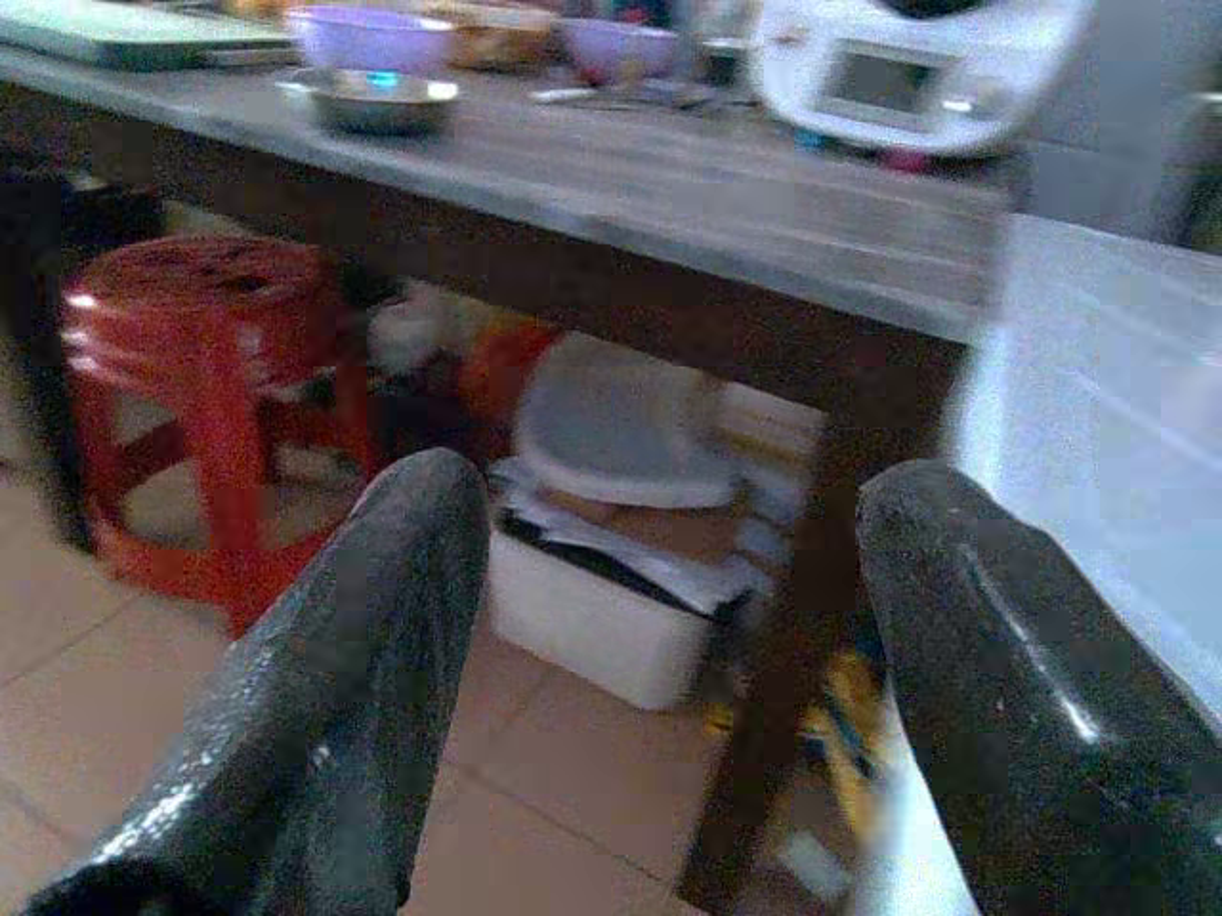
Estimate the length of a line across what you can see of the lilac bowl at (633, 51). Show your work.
Real size ≈ 13.3 cm
Endpoints: (568, 51), (674, 51)
Size in pixels = 674 - 568 = 106 px
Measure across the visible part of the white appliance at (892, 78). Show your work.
Real size ≈ 27.9 cm
Endpoints: (753, 78), (1056, 78)
Size in pixels = 1056 - 753 = 303 px
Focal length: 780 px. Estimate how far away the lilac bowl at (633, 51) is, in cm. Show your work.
Depth = focal length · real size / size in pixels = 780 · 13.3 / 106 = 97.9 cm
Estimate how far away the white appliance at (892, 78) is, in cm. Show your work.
Depth = focal length · real size / size in pixels = 780 · 27.9 / 303 = 71.8 cm
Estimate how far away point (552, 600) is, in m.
0.986
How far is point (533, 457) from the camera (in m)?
0.985
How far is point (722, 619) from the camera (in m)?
0.892
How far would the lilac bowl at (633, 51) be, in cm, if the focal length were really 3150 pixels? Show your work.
Depth = focal length · real size / size in pixels = 3150 · 13.3 / 106 = 395.2 cm
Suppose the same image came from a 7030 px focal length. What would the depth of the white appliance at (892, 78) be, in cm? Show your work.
Depth = focal length · real size / size in pixels = 7030 · 27.9 / 303 = 647.3 cm
